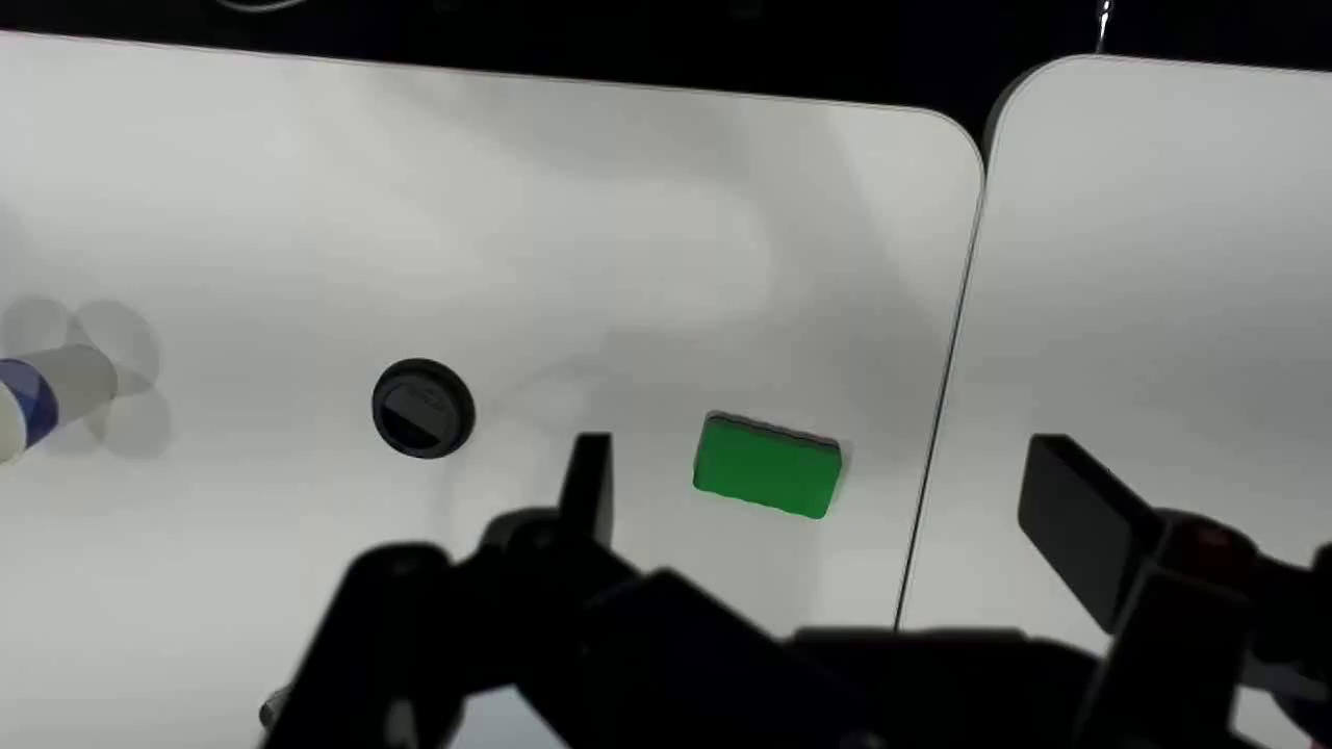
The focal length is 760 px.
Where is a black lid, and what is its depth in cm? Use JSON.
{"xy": [423, 407], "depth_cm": 58.6}
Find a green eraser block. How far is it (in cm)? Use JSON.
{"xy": [765, 464], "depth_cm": 57.5}
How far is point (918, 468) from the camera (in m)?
0.580
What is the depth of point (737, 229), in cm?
53.4
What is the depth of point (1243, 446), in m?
0.555
